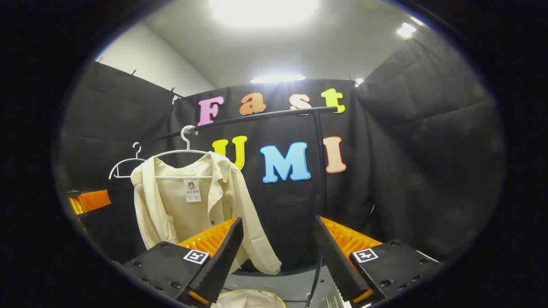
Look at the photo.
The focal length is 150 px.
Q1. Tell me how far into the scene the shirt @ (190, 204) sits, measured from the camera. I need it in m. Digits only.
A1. 0.413

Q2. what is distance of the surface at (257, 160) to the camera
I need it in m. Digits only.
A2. 1.048

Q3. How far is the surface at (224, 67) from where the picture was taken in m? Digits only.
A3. 2.061

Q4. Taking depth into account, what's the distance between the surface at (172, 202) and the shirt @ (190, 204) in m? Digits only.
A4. 0.065

